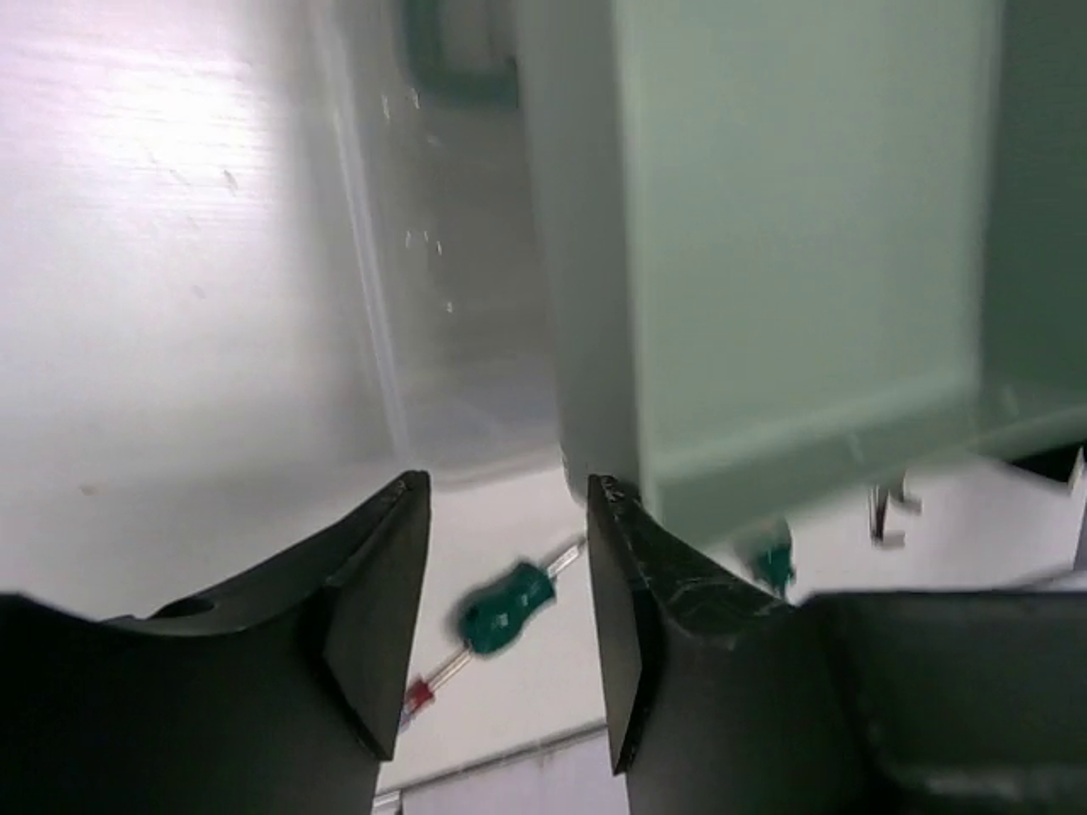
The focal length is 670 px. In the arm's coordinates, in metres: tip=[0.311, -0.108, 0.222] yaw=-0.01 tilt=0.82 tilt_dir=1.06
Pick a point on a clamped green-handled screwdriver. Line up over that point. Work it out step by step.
Clamped green-handled screwdriver: pixel (493, 615)
Spot straight below the gripper: (332, 379)
Offset right in the picture ~ 0.075 m
Offset up in the picture ~ -0.134 m
Picture right, in the arm's axes = (cos(yaw), sin(yaw)) = (cos(-0.01), sin(-0.01)) = (1.000, -0.010)
Picture up, in the arm's axes = (-sin(yaw), cos(yaw)) = (0.010, 1.000)
Move = offset right * picture right + offset up * picture up = 0.075 * (1.000, -0.010) + (-0.134) * (0.010, 1.000) = (0.074, -0.135) m
New position = tip + move = (0.311, -0.108) + (0.074, -0.135) = (0.385, -0.243) m
Length of the move = sqrt(0.074**2 + (-0.135)**2) = 0.154 m
Already lined up (within 0.02 m)? 0.154 >= 0.02, so no
